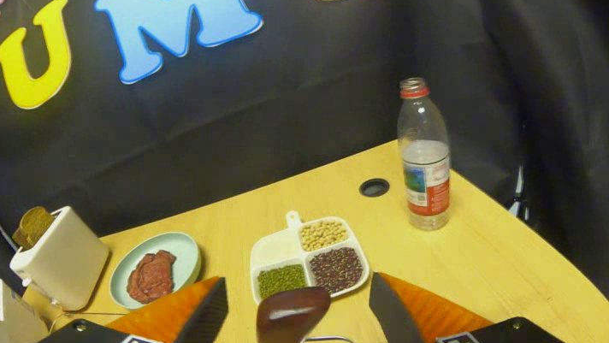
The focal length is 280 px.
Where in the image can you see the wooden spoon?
(291, 340)

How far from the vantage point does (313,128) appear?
0.614 meters

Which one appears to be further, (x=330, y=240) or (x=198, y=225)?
(x=198, y=225)

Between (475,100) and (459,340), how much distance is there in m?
0.655

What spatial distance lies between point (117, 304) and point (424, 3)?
987 mm

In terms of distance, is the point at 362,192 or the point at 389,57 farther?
the point at 389,57

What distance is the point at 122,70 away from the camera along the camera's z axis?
0.491m

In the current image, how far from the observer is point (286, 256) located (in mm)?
379

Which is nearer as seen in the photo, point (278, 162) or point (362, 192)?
point (362, 192)

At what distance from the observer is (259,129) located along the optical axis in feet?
1.962

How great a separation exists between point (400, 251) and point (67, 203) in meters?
0.830

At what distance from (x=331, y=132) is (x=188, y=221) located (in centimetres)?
39.7

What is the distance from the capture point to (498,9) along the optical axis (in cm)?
41.3

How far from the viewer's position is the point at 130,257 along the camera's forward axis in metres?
0.460

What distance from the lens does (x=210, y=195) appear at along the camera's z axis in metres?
0.645

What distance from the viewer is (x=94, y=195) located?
22.94 inches

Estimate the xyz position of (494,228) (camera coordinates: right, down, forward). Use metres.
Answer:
(0.261, 0.090, 0.305)

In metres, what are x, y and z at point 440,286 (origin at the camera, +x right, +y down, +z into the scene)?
(0.159, 0.151, 0.266)
